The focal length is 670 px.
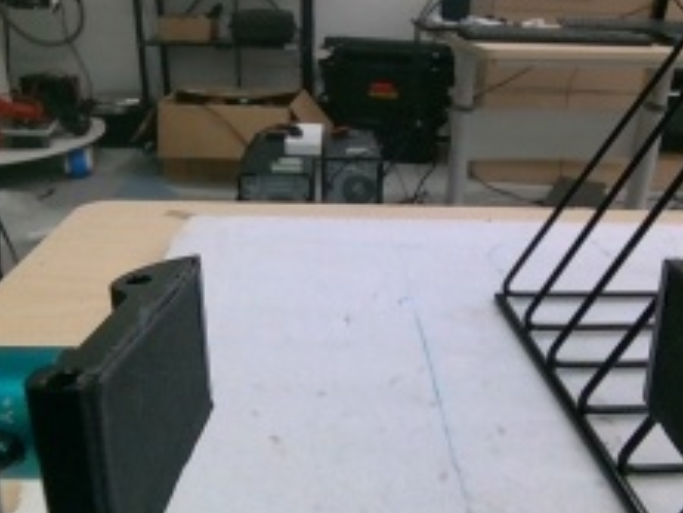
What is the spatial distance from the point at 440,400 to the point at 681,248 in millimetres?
228

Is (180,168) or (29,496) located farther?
(180,168)

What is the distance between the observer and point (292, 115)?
2.523 meters

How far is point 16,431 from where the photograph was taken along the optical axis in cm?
7.5

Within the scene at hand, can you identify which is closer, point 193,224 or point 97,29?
point 193,224

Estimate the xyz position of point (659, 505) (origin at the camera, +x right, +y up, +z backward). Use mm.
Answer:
(101, -79, -206)

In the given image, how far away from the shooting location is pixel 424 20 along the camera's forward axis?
5.849ft

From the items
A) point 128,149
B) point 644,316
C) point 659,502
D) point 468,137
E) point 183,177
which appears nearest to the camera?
point 659,502

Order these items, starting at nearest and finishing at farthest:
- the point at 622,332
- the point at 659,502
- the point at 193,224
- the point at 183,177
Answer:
1. the point at 659,502
2. the point at 622,332
3. the point at 193,224
4. the point at 183,177

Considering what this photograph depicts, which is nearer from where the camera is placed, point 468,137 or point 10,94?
point 468,137

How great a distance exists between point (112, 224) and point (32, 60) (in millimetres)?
3077

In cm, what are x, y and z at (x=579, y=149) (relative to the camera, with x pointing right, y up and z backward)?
(70.1, 31.3, -195.4)

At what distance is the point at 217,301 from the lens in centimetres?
33.2

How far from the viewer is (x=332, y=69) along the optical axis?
2.759 meters

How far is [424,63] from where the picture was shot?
268.7 cm

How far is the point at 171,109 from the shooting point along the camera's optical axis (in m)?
2.532

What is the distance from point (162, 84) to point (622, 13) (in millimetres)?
2028

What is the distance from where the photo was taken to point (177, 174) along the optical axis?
8.744 ft

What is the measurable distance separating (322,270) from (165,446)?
0.280 metres

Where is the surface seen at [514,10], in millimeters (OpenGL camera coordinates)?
(633, 896, -2441)

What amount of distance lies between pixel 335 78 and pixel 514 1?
0.762 metres

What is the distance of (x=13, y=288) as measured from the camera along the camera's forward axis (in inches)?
14.98

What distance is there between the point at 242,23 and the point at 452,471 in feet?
9.313
